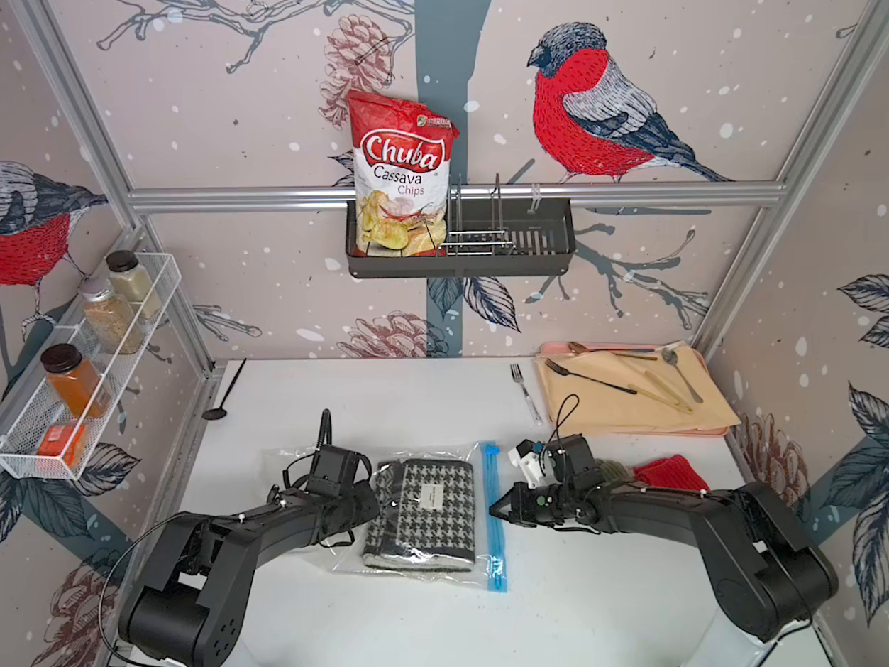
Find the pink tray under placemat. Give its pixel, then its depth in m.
(545, 351), 1.254 m
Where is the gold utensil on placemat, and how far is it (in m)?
(674, 399), 1.152 m
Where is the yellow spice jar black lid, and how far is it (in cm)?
(127, 278), 81.9 cm
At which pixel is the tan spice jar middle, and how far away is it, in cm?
(112, 318), 76.1 cm
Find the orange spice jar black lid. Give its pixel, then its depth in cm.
(76, 386), 68.0 cm
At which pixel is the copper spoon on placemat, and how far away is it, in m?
(575, 348), 1.241 m
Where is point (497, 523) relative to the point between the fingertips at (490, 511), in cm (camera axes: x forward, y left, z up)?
-1.3, -1.1, -1.9
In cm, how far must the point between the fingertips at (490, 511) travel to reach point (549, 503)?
14.3
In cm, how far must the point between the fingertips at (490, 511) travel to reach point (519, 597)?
15.2
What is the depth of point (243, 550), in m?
0.486
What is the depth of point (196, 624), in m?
0.459
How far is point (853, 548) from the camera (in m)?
0.834
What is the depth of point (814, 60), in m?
0.813
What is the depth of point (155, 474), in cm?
109.9
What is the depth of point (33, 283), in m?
0.765
